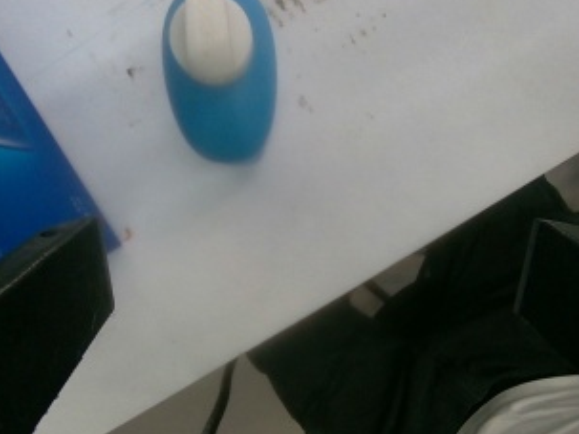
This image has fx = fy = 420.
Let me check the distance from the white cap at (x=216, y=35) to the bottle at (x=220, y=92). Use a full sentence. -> The real-world distance between the white cap at (x=216, y=35) and the bottle at (x=220, y=92) is approximately 25 millimeters.
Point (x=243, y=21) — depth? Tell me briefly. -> The camera sees point (x=243, y=21) at a depth of 159 millimeters.
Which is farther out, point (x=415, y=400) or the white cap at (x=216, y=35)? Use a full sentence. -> Ranking point (x=415, y=400) and the white cap at (x=216, y=35) by depth, the farther comes out as point (x=415, y=400).
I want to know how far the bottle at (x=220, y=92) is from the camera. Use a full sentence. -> Relative to the camera, the bottle at (x=220, y=92) sits at a depth of 174 millimeters.
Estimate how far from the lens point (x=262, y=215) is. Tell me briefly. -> The range from the camera to point (x=262, y=215) is 360 millimeters.
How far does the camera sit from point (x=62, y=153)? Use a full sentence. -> In this image, the depth of point (x=62, y=153) is roughly 338 millimeters.
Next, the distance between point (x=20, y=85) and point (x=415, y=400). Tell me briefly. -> Point (x=20, y=85) and point (x=415, y=400) are 515 millimeters apart.
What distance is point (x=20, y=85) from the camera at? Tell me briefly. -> Looking through the camera, point (x=20, y=85) is about 330 millimeters away.
